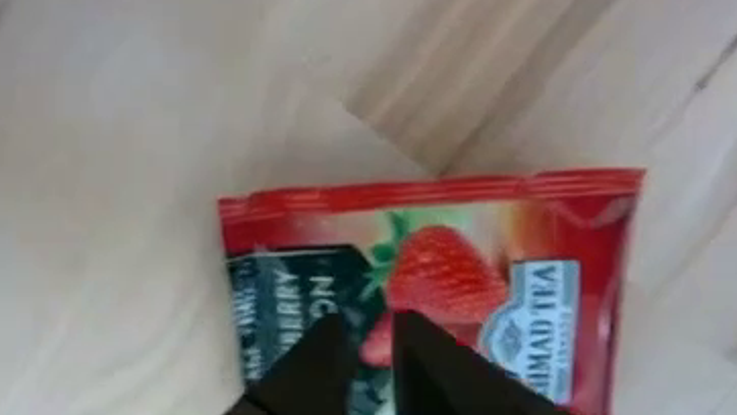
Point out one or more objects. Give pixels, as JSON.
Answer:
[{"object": "strawberry label", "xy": [442, 316]}]

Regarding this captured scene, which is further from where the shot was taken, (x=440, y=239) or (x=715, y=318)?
(x=715, y=318)

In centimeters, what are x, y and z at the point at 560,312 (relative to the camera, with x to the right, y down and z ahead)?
(3.5, 1.9, 12.3)

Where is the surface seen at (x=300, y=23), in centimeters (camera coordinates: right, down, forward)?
(-1.2, -3.2, 11.6)

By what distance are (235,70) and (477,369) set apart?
0.220 feet

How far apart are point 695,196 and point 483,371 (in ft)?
0.250

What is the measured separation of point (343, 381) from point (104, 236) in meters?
0.064

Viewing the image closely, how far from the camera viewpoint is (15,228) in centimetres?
11.8

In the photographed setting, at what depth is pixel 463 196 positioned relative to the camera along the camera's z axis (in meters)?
0.116

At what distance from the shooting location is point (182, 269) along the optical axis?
0.409ft

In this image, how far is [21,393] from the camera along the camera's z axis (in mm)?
126

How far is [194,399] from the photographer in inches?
5.21

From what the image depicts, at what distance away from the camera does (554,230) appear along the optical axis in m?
0.119

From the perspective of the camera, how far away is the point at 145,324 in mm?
127

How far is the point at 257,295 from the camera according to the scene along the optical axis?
0.118 m

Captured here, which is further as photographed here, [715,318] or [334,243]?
[715,318]

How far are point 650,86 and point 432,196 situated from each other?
0.159ft
